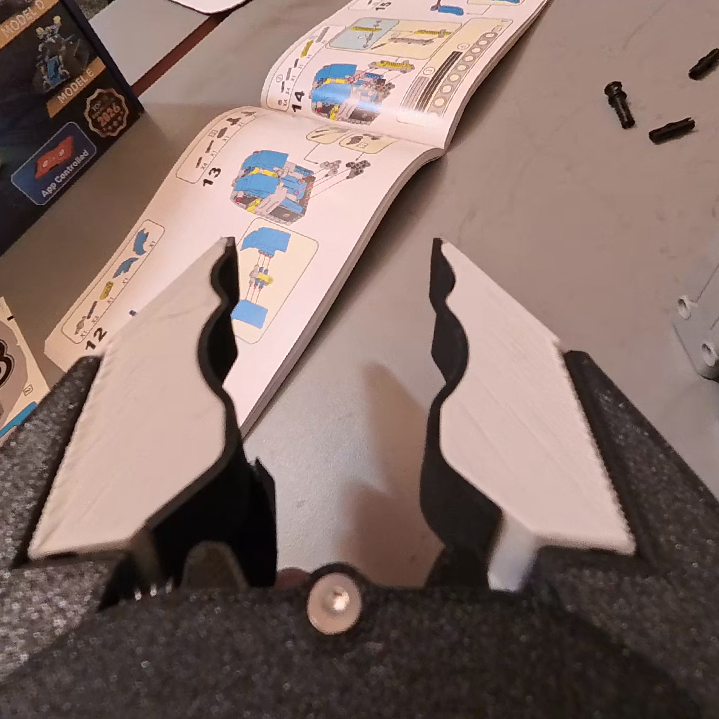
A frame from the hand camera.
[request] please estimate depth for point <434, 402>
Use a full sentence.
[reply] The estimated depth of point <434, 402> from the camera is 17.8cm.
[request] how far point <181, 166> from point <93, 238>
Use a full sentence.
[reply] The estimated distance from point <93, 238> to point <181, 166> is 7.0cm.
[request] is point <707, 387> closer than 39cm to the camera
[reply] Yes.
